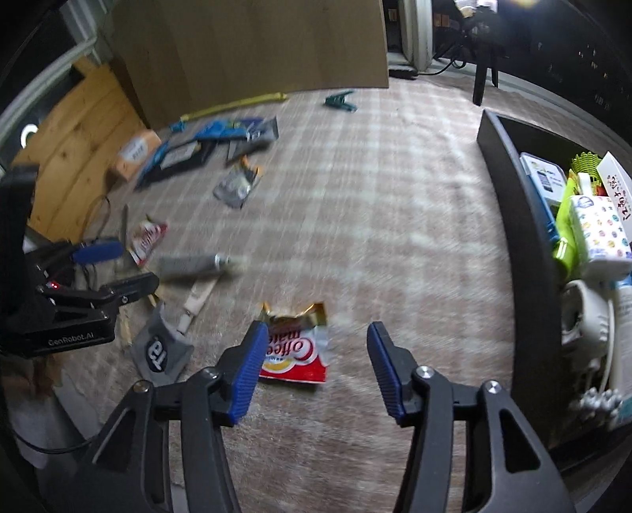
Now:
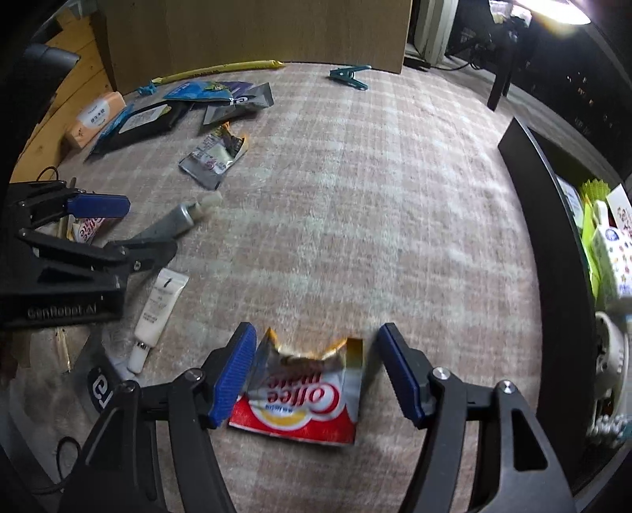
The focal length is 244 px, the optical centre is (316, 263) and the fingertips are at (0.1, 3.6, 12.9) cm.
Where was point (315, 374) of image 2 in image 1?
[296, 331]
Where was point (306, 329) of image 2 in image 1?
[299, 297]
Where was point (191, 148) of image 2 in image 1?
[221, 178]
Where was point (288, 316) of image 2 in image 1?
[288, 289]
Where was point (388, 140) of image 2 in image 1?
[369, 154]
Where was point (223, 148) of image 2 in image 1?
[243, 178]
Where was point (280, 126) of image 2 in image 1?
[285, 155]
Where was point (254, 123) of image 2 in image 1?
[266, 154]
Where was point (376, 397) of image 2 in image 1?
[346, 346]
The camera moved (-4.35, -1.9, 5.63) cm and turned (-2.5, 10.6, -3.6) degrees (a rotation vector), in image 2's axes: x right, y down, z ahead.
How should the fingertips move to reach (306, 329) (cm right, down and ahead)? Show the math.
In image 1: (299, 297)
Lens distortion: small
Corrected for the turn = (299, 297) rotated by (2.5, -10.6, 3.6) degrees = (251, 284)
Disparity in x = 251 - 306 = -55 px
Pixels from centre = 251 - 316 = -65 px
Depth = (focal length * move right - pixels from centre * move ahead) / disparity = (244 * (-4.35) - (-65) * 5.63) / (-55) = (-1061.4 - (-365.95)) / (-55) = -695.45 / (-55) = 12.6 cm
Right of the camera = (x - centre x) * depth / focal length = (306 - 316) * 12.6 / 244 = -0.5 cm
Down from the camera = (y - centre y) * depth / focal length = (329 - 263) * 12.6 / 244 = 3.4 cm
From the fingertips = (right, down, depth) - fingertips = (-0.5, 3.4, 12.6) - (0.1, 3.6, 12.9) = (-0.6, -0.2, -0.3) cm
Is that point where the fingertips would close? yes
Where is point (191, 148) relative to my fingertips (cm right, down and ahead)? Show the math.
In image 1: (221, 178)
Lens distortion: too large to triangulate
Depth by eye ~ 18.6 cm
Right of the camera ~ -11.6 cm
Down from the camera ~ -10.7 cm
From the fingertips = (right, down, depth) - fingertips = (-11.6, -10.7, 18.6) - (0.1, 3.6, 12.9) = (-11.7, -14.3, 5.7) cm
Is that point where the fingertips would close? no
